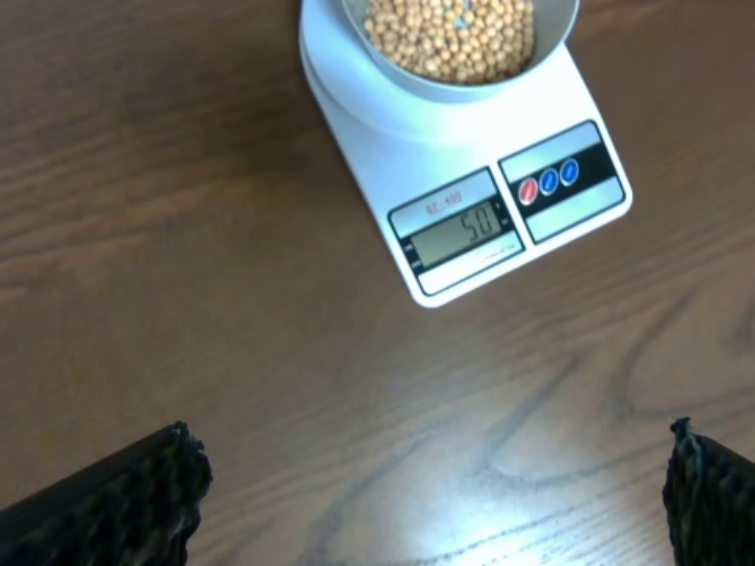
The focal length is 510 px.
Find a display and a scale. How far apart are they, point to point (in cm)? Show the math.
Display: pixel (471, 227), depth ≈ 30.3 cm
Scale: pixel (491, 178), depth ≈ 30.4 cm
Gap across the image ≈ 3.2 cm
Depth gap = 30.4 − 30.3 = 0.1 cm
Straight-line distance = √(gap across the image² + depth gap²) = √(3.2² + 0.1²) = 3.2 cm
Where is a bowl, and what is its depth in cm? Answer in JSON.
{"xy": [425, 91], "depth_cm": 25.6}
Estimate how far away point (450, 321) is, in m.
0.32
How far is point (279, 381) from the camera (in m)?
0.30
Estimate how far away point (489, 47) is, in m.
0.28
